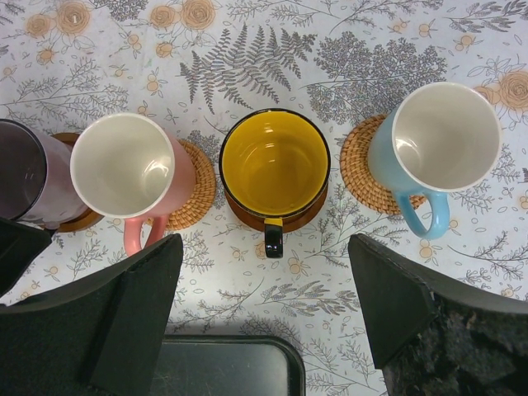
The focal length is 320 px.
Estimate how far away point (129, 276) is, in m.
0.09
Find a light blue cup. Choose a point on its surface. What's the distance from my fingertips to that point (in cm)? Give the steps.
Where the fingertips would meet: at (265, 242), depth ≈ 14.9 cm
Light blue cup: at (435, 148), depth ≈ 30.6 cm
Ahead = object depth − fingertip depth = 30.6 − 14.9 = 15.7 cm
Right of the fingertips ≈ 16.1 cm
Down from the fingertips ≈ -7.0 cm
Straight-line distance = √(ahead² + right² + down²) = √(15.7² + 16.1² + (-7.0)²) = 23.6 cm
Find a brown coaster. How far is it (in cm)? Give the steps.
Location: (364, 187)
Opposite edges: (360, 123), (373, 209)
Size in pixels = √((373 − 360)² + (209 − 123)²) = 87 px
Actual size ≈ 9.3 cm
Distance from the camera = focal length × actual size / size in pixels = 320 × 9.3 / 87 = 34.2 cm
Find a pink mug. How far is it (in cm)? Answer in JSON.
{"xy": [130, 169], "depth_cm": 31.9}
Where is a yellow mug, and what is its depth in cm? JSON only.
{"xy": [274, 162], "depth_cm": 34.1}
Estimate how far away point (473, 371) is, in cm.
6.3
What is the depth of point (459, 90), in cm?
24.0
